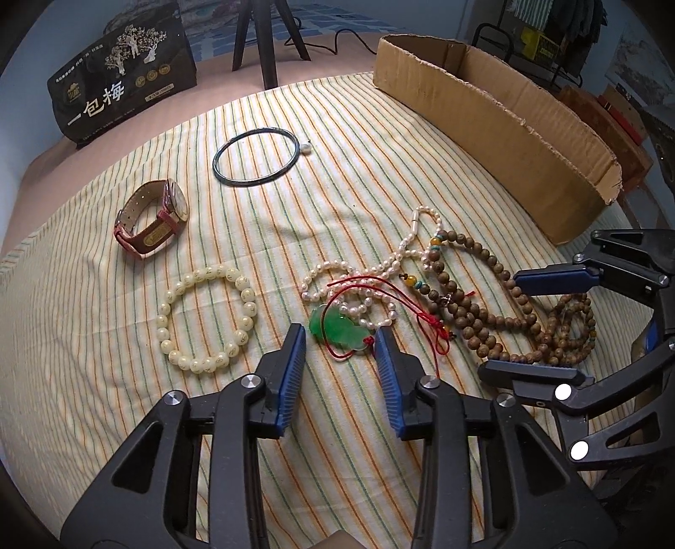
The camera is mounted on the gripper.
Q: Where along the depth axis is the point at (317, 301), counting from the camera?
Options: 0.072 meters | 0.241 meters | 0.039 meters | 0.132 meters
A: 0.132 meters
Q: Any idea how far the point at (254, 141) is from the point at (336, 164)?
Options: 0.132 meters | 0.043 meters | 0.075 meters
A: 0.075 meters
Q: Could you estimate how far the point at (254, 141) is from the camera?
Options: 0.190 meters | 0.544 meters | 0.321 meters
A: 0.190 meters
Q: Let me know the depth of the point at (391, 463).
Options: 0.096 meters | 0.051 meters
A: 0.096 meters
Q: Say which is nearer to the lens: the point at (336, 164) or the point at (431, 343).
Options: the point at (431, 343) | the point at (336, 164)
A: the point at (431, 343)
